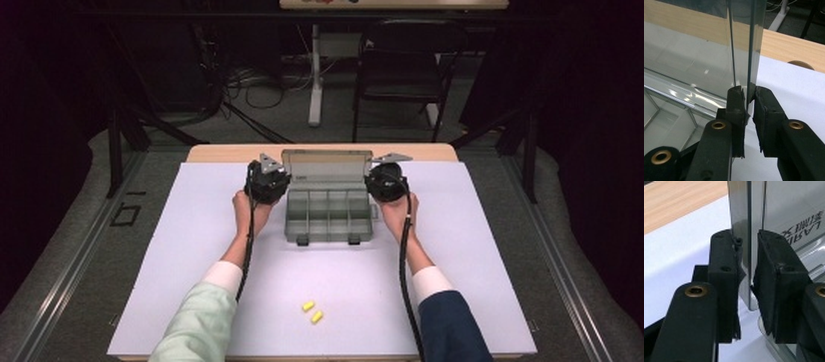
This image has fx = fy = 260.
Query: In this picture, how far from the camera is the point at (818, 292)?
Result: 7cm.
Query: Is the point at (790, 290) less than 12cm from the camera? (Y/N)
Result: Y.
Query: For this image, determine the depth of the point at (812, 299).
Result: 7cm.
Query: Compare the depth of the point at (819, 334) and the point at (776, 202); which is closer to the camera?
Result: The point at (819, 334).
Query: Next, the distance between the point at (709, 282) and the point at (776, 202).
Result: 4cm.
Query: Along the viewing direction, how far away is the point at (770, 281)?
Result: 9cm.
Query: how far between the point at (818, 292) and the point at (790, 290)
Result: 1cm.
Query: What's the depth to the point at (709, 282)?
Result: 8cm.
